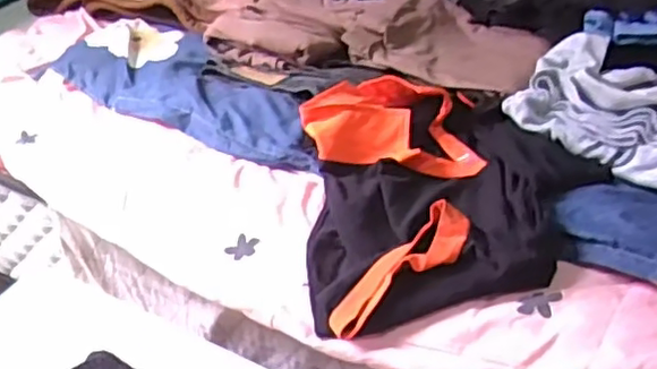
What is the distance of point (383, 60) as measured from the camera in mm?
924

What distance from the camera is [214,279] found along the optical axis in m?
0.716

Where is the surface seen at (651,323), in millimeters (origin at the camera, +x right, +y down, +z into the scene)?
(252, 110, 596)

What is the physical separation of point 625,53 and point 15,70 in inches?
31.18

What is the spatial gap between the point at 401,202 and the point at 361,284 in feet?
0.348

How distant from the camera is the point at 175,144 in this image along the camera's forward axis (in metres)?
0.836

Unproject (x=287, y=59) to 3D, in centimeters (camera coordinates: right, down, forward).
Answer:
(-5.4, -16.0, 93.2)

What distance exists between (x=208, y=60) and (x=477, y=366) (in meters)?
0.571

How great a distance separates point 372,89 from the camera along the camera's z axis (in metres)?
0.849

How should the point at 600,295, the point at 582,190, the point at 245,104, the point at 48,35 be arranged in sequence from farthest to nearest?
the point at 48,35, the point at 245,104, the point at 582,190, the point at 600,295

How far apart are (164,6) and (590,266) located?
0.714 meters

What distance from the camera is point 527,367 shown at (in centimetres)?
58.6

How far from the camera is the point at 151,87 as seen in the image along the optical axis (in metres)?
0.908

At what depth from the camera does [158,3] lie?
3.518 ft

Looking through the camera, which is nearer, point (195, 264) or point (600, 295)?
point (600, 295)

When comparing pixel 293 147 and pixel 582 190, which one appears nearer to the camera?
pixel 582 190

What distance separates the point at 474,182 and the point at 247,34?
37.7cm

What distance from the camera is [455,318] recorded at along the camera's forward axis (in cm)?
62.5

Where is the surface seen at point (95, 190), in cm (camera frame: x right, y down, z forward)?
(-26.0, 0.7, 78.6)

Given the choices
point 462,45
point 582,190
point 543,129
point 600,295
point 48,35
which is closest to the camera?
point 600,295

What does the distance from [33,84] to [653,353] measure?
0.788 m

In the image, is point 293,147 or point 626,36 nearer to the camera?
point 293,147

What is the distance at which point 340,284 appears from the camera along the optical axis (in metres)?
0.656
